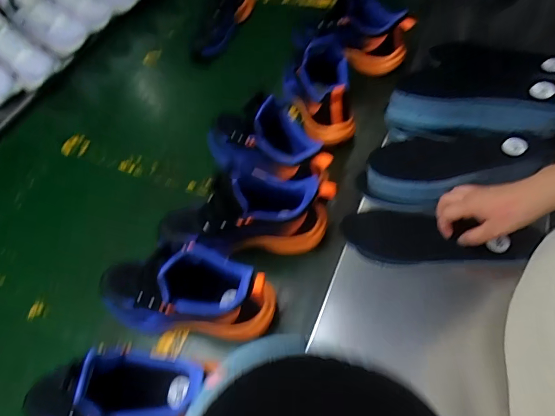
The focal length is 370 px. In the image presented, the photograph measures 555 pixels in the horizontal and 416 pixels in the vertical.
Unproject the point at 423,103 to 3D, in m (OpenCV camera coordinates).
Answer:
(0.211, -0.152, 0.550)

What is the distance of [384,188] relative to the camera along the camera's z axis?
53.7cm

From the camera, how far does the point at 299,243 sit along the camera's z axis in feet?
1.747

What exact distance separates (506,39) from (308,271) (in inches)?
38.63

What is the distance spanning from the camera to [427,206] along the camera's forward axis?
537 mm

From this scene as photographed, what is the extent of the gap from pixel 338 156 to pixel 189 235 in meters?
0.296

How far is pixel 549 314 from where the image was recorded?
31.6cm

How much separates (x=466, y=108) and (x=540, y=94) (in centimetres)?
9.5

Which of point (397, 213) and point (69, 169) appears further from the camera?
point (69, 169)

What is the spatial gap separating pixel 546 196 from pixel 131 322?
52.5 centimetres

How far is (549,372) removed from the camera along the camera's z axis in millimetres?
300

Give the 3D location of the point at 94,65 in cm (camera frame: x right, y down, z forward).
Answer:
(-53.2, -41.2, 104.6)

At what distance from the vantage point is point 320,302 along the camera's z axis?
512mm

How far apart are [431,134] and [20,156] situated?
2.816 feet

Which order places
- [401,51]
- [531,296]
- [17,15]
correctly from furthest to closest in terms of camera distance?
[17,15] > [401,51] > [531,296]

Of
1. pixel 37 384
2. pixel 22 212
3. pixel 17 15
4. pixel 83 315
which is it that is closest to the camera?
pixel 37 384

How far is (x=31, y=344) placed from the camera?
0.513 metres

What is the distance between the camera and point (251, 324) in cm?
47.6

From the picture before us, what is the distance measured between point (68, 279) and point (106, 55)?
757 mm

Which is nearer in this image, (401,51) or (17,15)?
(401,51)

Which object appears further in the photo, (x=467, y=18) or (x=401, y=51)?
(x=467, y=18)

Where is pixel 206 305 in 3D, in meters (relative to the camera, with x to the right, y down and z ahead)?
(-0.082, 0.113, 0.424)

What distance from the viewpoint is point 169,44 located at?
106.2 centimetres
